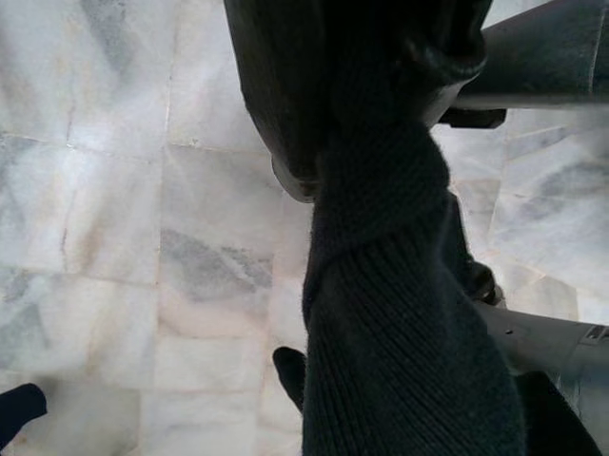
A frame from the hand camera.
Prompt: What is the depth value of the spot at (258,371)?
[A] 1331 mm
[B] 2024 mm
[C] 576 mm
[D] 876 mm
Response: D

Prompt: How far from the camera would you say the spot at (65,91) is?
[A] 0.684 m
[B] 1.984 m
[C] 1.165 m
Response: A

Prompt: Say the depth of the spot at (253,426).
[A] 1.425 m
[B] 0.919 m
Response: B

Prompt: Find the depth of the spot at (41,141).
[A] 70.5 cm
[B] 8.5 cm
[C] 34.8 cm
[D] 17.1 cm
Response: A

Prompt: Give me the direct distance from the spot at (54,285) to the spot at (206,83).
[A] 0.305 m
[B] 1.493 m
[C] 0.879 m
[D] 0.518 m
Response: D

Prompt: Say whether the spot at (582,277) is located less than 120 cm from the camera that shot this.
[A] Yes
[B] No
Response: A

